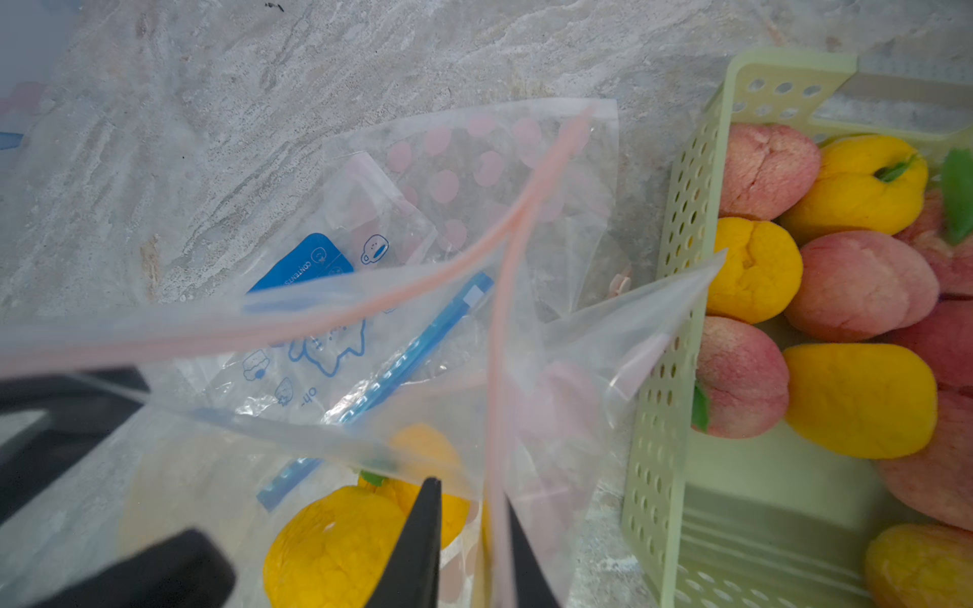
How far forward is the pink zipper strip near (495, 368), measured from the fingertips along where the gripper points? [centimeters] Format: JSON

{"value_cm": 14.7}

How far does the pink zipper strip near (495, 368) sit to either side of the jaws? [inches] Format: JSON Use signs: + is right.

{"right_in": 0.8}

